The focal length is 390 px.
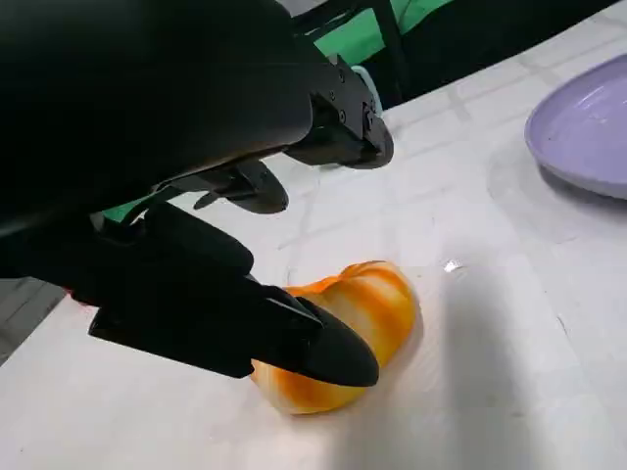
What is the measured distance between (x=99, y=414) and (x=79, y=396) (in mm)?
50

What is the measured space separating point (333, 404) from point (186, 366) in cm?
14.9

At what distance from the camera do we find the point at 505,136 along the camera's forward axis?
1.112 ft

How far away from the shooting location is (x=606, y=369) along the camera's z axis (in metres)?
0.156

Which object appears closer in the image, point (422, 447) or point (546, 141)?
point (422, 447)

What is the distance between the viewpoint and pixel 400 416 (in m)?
0.182

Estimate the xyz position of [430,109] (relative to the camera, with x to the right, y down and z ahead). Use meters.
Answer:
(0.139, -0.158, 0.476)

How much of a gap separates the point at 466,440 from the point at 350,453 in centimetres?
5.4

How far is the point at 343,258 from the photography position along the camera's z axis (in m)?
0.309

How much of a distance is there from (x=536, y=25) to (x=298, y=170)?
36.2 cm

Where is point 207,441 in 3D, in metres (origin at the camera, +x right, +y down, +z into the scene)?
(-0.066, 0.122, 0.226)

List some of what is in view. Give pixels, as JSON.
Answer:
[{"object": "roll", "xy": [367, 314]}]

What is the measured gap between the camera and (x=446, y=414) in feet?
0.568

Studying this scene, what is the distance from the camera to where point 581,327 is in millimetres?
174

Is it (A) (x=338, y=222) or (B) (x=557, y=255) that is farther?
(A) (x=338, y=222)

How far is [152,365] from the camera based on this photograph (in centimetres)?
31.7

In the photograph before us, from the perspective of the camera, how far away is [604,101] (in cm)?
28.2

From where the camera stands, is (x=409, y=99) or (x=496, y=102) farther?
(x=409, y=99)
